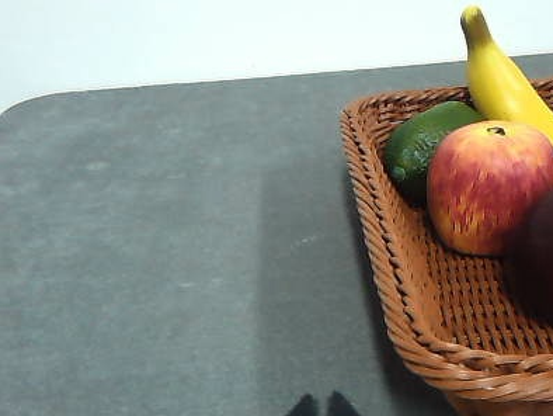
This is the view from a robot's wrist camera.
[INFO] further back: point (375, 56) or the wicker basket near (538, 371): point (375, 56)
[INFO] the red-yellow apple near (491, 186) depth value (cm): 31.6
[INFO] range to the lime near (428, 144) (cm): 38.1
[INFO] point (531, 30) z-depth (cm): 71.2
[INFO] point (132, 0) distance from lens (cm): 68.3
